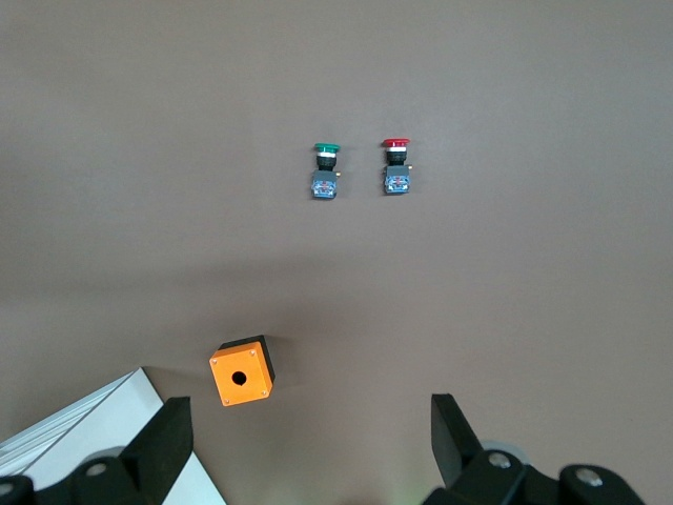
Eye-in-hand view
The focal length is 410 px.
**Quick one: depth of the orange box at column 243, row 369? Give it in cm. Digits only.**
60.2

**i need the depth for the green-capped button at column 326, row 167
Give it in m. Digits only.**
0.603

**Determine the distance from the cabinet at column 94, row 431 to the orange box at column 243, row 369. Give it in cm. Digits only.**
19.9

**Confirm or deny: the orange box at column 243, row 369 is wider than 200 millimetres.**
Nope.

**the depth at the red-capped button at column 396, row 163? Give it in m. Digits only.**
0.600

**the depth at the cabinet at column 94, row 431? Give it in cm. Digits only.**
51.1

